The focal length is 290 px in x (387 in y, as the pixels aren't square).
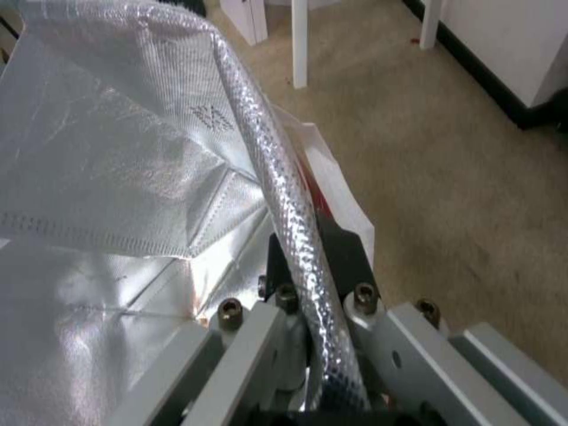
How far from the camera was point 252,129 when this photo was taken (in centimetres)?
11.9

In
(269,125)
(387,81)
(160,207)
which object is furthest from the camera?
(387,81)

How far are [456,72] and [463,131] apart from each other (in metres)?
0.241

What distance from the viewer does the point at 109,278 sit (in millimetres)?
235

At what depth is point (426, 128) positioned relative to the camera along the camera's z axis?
3.032 ft

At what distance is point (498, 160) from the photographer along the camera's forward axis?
82.8 cm

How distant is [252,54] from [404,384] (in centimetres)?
131.9

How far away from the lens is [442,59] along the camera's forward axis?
1.076 metres

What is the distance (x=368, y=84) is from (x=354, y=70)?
0.091m

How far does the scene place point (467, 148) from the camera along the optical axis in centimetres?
86.2

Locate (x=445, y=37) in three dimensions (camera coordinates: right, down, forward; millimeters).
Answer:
(629, -516, 1095)

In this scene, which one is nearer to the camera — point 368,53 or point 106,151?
point 106,151

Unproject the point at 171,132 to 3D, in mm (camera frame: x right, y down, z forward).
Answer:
(-85, -47, 218)

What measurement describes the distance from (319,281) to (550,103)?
110.1cm

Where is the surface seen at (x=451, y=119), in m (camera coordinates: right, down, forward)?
(0.549, -0.234, 0.925)

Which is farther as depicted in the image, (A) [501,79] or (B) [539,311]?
(A) [501,79]

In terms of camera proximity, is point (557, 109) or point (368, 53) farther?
point (368, 53)

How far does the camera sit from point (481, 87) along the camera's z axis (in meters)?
0.978

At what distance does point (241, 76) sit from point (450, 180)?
2.786ft

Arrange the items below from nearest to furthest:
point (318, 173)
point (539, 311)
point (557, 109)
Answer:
point (318, 173)
point (539, 311)
point (557, 109)

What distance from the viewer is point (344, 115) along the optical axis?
1.002m

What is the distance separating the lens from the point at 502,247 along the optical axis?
70.1 cm

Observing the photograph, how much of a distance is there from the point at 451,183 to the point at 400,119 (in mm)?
244
